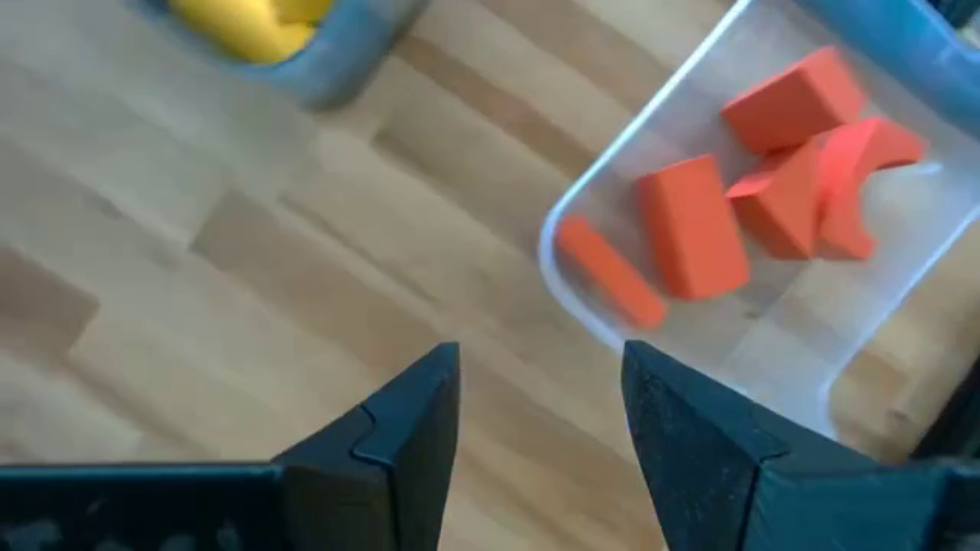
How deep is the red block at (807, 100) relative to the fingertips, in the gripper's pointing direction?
4.5 inches
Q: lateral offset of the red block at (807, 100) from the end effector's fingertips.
4.4 inches to the right
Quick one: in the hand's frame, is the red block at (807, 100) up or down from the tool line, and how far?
2.1 inches up
